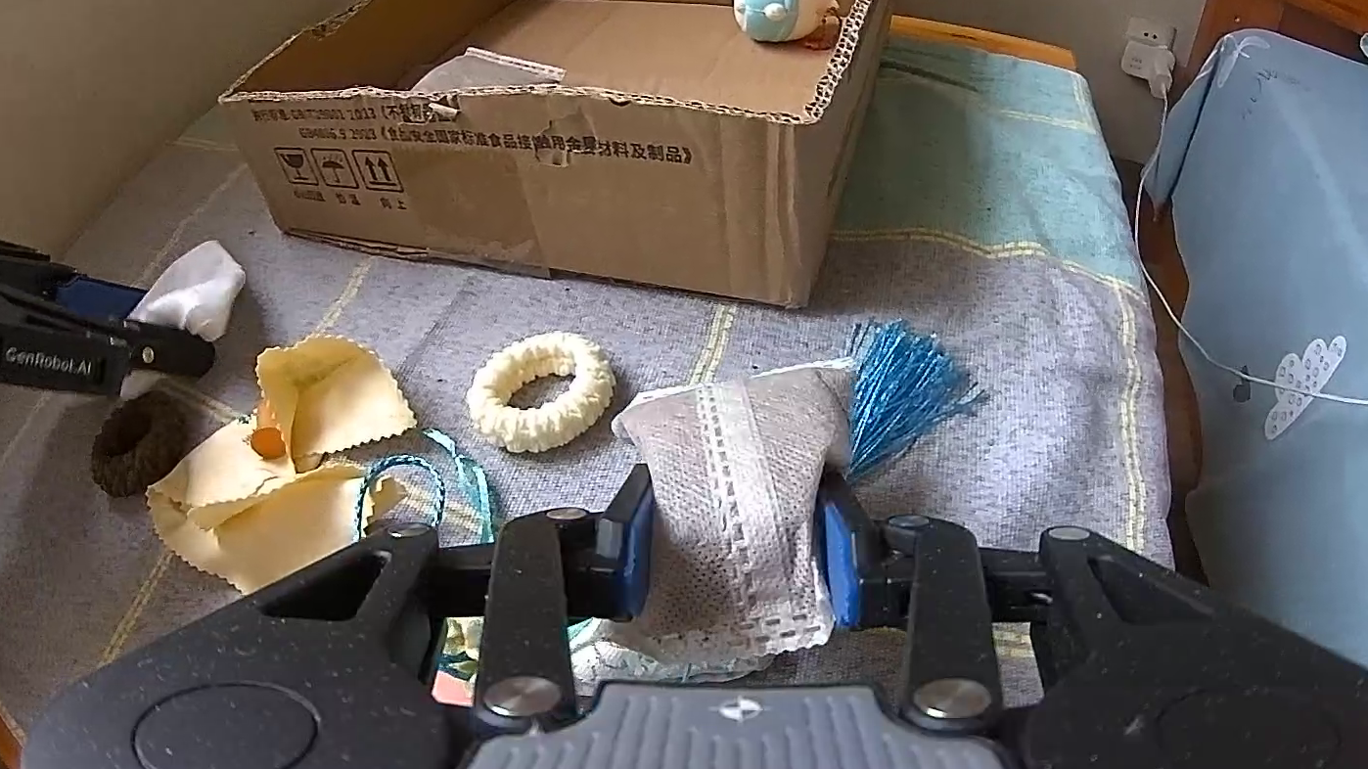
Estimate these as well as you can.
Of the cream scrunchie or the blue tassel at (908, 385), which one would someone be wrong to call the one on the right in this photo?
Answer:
The cream scrunchie
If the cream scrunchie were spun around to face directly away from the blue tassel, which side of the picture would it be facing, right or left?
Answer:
Left
